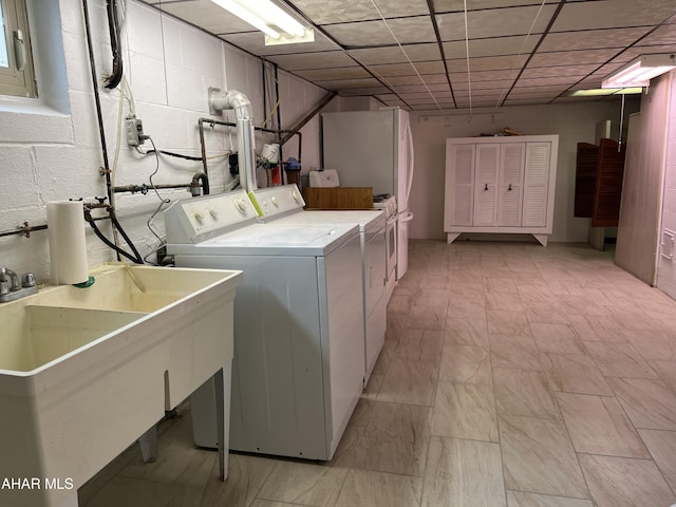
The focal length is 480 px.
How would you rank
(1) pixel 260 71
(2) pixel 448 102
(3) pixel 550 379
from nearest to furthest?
(3) pixel 550 379 → (1) pixel 260 71 → (2) pixel 448 102

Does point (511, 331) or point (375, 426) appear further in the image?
point (511, 331)

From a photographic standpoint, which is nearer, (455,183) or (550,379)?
(550,379)

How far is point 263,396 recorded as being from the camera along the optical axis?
204 cm

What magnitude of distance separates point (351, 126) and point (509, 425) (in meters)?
3.23

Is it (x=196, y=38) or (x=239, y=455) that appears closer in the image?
(x=239, y=455)

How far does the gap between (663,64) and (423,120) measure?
13.3ft

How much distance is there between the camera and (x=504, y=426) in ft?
7.51

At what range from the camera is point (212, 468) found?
80.0 inches

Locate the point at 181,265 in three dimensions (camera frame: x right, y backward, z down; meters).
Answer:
(-0.66, -2.03, 0.05)

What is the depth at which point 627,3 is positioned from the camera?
237 centimetres

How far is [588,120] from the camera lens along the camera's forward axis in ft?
22.5

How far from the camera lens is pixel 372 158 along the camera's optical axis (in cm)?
466

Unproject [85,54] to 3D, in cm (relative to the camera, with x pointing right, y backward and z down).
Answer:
(-96, -182, -76)

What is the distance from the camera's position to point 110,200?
1963 millimetres

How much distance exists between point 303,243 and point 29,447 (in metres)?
1.17

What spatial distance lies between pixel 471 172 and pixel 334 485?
577 cm

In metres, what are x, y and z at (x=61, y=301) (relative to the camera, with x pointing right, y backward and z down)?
(-0.91, -1.57, 0.16)

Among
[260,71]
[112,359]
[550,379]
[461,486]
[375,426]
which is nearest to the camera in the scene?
[112,359]

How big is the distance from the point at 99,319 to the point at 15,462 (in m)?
0.49

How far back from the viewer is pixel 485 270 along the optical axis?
545 centimetres

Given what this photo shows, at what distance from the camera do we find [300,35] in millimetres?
2668

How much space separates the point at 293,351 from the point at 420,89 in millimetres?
3849
